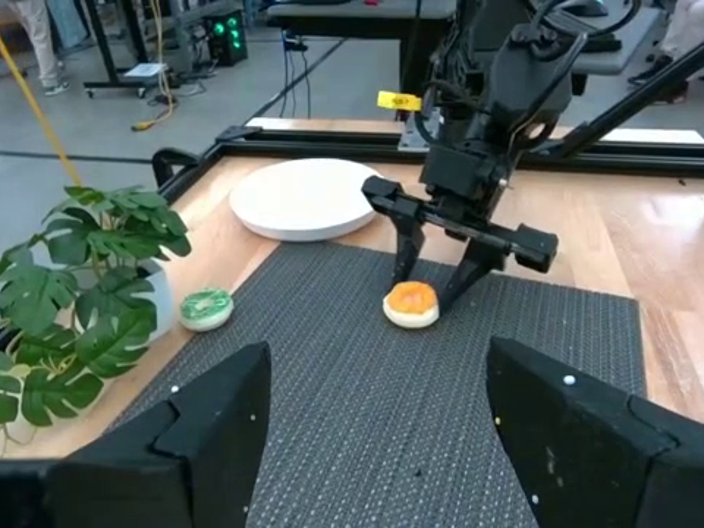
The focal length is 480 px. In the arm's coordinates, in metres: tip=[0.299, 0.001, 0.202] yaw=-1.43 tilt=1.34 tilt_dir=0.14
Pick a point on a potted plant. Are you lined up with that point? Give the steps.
Potted plant: at (31, 382)
Where the gripper would land if lowered vertically: below the image
Offset right in the image ≈ -0.222 m
Offset up in the image ≈ 0.149 m
Image right, in the arm's axes = (cos(yaw), sin(yaw)) = (cos(-1.43), sin(-1.43)) = (0.140, -0.990)
Image up, in the arm's axes = (-sin(yaw), cos(yaw)) = (0.990, 0.140)
Move = offset right × image right + offset up × image up = -0.222 × (0.140, -0.990) + 0.149 × (0.990, 0.140) = (0.116, 0.241) m
Target = tip + move = (0.299, 0.001) + (0.116, 0.241) = (0.415, 0.242) m
Length of the move = √(0.116² + 0.241²) = 0.267 m
Lined up (within 0.02 m)? 0.267 ≥ 0.02, so no
